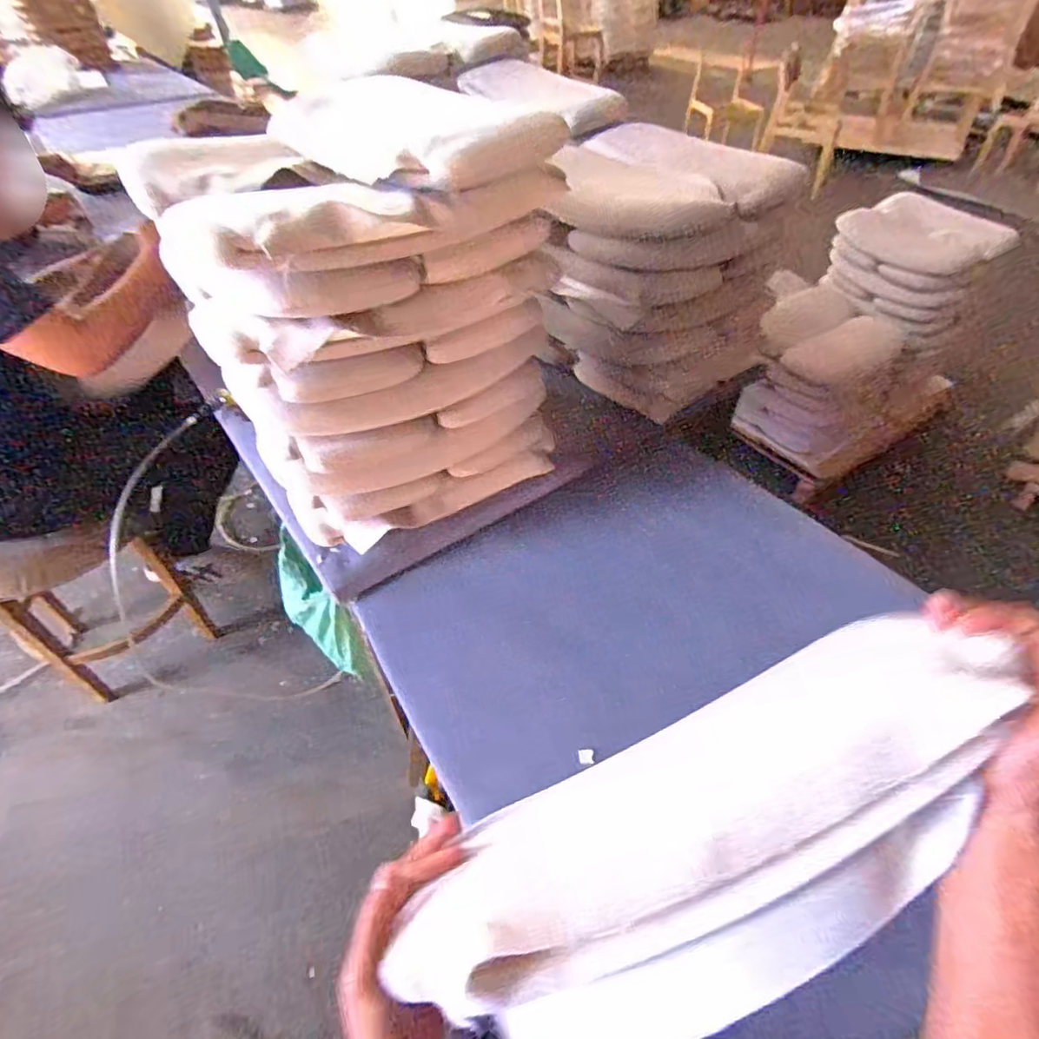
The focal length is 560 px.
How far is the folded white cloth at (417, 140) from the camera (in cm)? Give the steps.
Edges: (270, 119), (561, 147)
Physical span ≈ 37.3 cm
Span in the image = √((561 - 270)² + (147 - 119)²) = 292 px
Depth = focal length × physical span / span in the image = 560 × 37.3 / 292 = 71.5 cm
